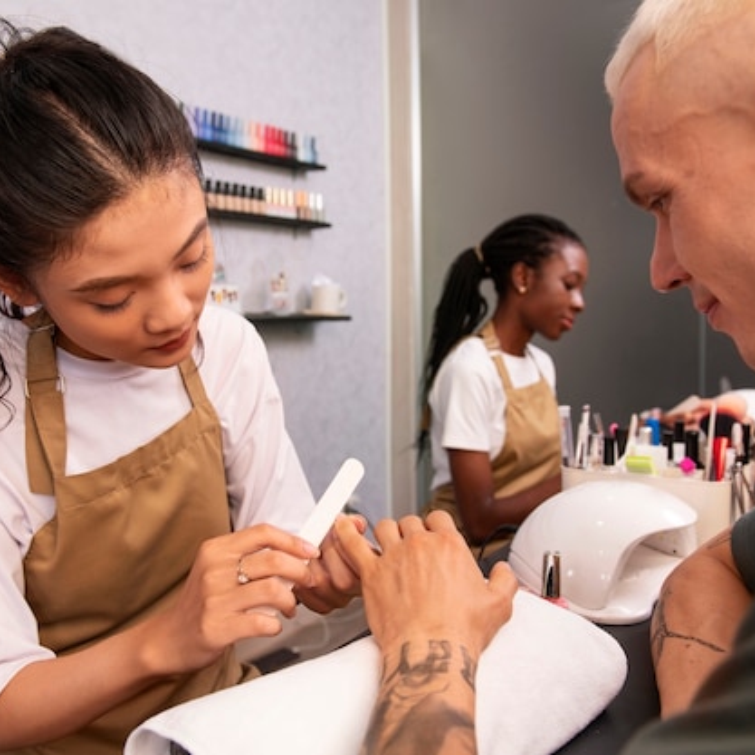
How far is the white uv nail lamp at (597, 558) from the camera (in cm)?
97.1
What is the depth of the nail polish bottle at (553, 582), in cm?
90.0
